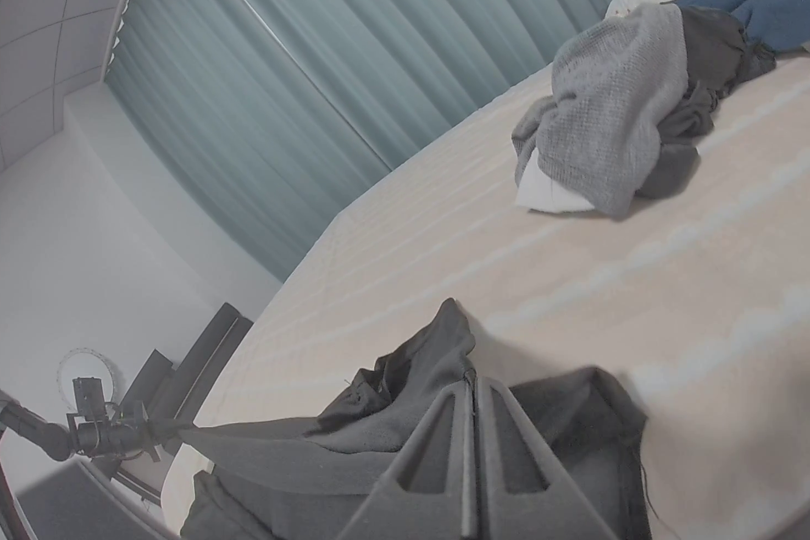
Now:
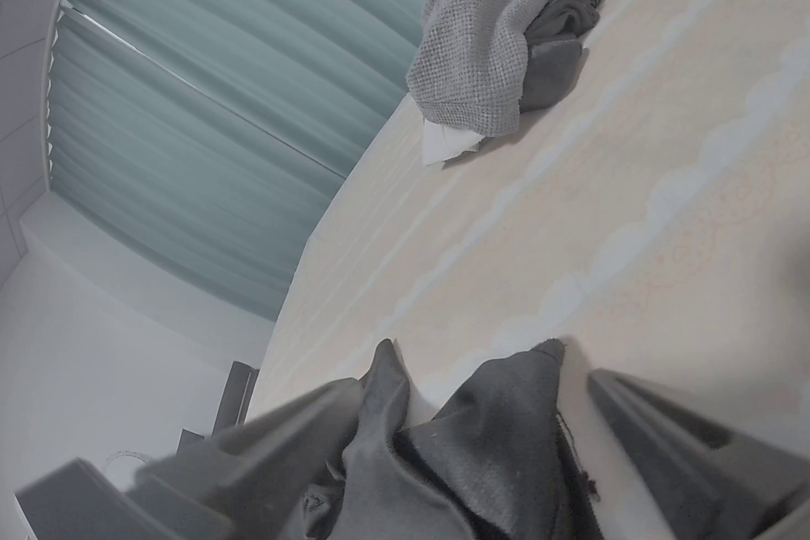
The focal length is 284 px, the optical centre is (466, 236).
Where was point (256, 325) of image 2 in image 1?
[262, 278]
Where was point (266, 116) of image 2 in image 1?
[336, 86]
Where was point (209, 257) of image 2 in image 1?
[236, 198]
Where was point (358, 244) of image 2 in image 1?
[410, 248]
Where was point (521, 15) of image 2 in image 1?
[660, 111]
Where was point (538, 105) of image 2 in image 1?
[646, 195]
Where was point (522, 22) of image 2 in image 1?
[658, 117]
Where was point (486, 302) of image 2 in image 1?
[573, 363]
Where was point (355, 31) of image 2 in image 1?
[446, 35]
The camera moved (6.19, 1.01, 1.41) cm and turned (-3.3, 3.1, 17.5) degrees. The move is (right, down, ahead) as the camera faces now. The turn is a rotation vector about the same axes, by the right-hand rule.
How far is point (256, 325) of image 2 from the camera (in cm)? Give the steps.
In image 1: (262, 278)
Lens distortion: too large to triangulate
Estimated depth ≈ 197.6 cm
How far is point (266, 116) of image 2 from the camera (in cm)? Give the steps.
In image 1: (336, 86)
Lens distortion: too large to triangulate
Estimated depth ≈ 118.0 cm
